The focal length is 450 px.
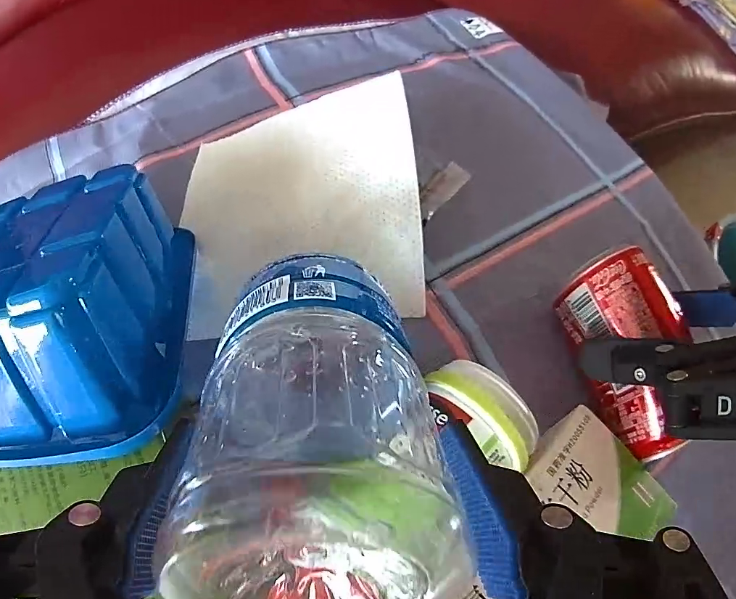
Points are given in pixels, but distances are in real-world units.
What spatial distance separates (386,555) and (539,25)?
635 millimetres

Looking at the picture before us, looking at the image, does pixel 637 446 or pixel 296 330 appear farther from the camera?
pixel 637 446

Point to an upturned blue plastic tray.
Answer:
(48,311)

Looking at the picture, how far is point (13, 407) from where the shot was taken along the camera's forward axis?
106 millimetres

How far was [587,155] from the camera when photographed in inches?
11.23

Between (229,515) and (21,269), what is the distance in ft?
0.35

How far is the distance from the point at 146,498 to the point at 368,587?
0.05 m

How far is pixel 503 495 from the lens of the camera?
83 mm

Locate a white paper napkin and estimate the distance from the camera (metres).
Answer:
(316, 194), 0.217 metres

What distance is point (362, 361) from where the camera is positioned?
4.04 inches

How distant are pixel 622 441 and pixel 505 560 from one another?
0.427 feet

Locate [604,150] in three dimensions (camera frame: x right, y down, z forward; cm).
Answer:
(18.0, -11.2, 28.9)

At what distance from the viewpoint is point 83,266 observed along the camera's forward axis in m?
0.11

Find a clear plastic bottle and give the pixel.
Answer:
[316,470]

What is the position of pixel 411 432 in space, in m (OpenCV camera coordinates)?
(0.010, 0.028, 0.093)

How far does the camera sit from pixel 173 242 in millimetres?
200

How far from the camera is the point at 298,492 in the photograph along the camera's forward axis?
73mm

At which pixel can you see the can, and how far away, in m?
(621, 325), 0.172 m

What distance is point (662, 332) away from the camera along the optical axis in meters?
0.17

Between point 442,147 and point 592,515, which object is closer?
point 592,515
